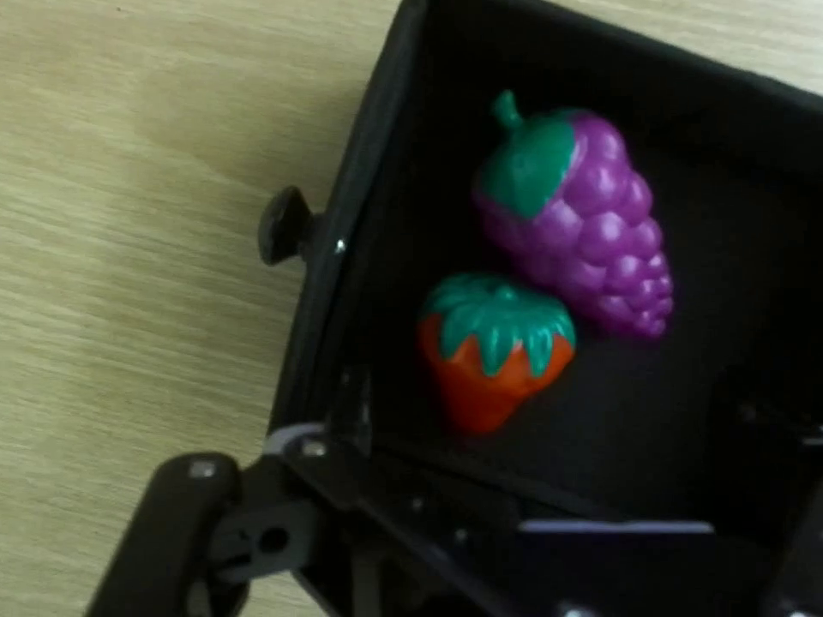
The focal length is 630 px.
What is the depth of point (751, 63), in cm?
20.7
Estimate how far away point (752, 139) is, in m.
0.178
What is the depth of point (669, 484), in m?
0.222
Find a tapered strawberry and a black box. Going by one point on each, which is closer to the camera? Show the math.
Tapered strawberry: at (487, 361), depth: about 17.5 cm
Black box: at (736, 265), depth: about 21.2 cm
Compare the depths: 17.5 < 21.2
Closer: tapered strawberry
